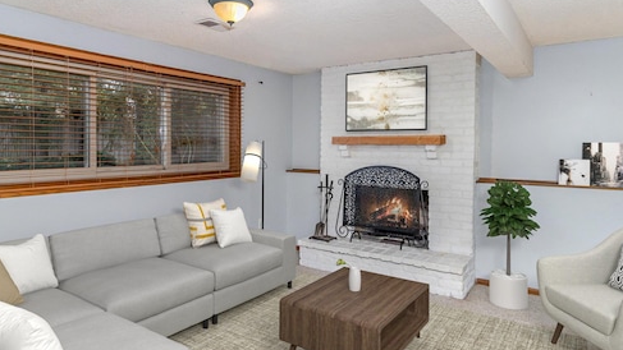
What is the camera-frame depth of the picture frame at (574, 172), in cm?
393.9
